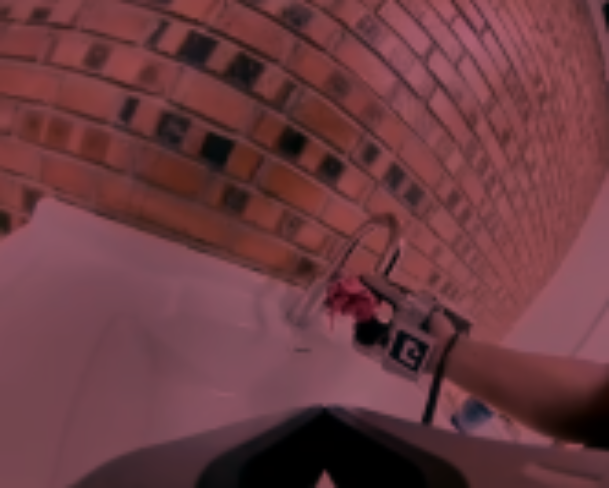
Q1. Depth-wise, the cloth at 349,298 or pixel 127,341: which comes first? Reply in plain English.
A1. Closer: pixel 127,341

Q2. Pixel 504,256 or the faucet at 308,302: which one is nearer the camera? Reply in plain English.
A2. The faucet at 308,302 is closer.

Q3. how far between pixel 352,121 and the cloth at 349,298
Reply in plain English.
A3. Somewhere around 0.298 m.

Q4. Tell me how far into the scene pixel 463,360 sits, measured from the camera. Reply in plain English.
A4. Pixel 463,360 sits about 0.199 m away.

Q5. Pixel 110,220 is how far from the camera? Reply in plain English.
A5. Somewhere near 0.317 m.

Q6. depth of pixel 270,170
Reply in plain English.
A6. I'd say 0.369 m.

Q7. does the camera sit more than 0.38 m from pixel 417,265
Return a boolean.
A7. true

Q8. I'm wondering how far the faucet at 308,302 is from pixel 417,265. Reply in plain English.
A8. Best guess: 0.326 m.

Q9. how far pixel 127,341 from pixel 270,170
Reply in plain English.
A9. It comes to 0.325 m.

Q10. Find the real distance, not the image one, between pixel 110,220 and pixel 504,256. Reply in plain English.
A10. Around 1.086 m, point to point.

